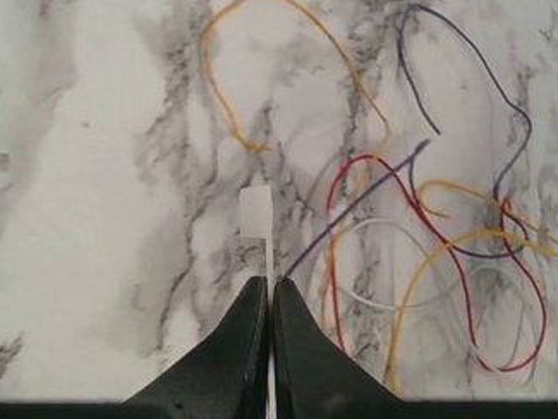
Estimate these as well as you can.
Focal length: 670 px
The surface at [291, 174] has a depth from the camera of 29 cm.
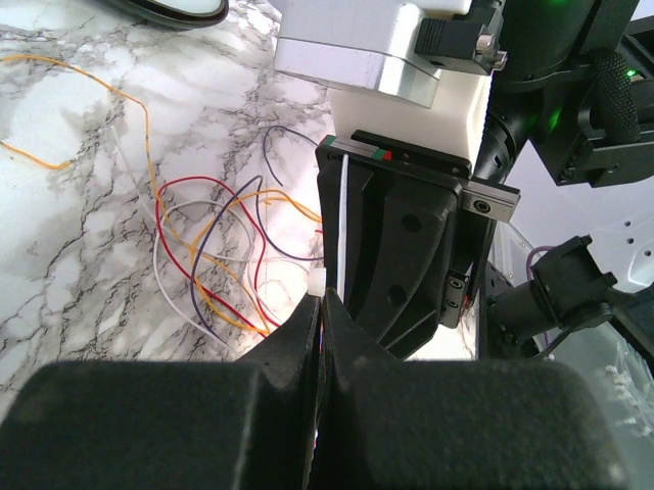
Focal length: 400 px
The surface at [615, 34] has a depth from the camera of 16 cm.
